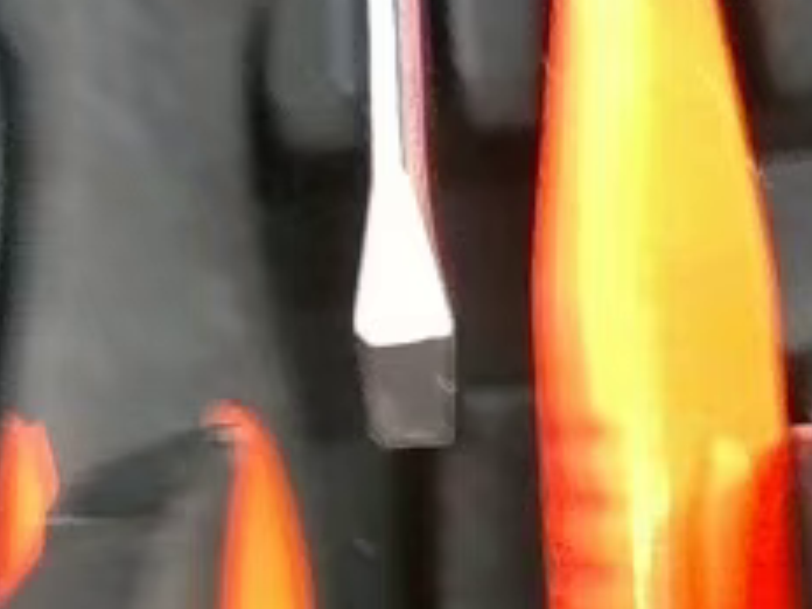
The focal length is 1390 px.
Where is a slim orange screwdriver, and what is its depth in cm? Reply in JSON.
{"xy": [670, 607], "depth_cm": 9.6}
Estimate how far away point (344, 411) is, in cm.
11.5
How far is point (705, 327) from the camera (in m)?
0.100
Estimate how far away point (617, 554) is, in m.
0.098
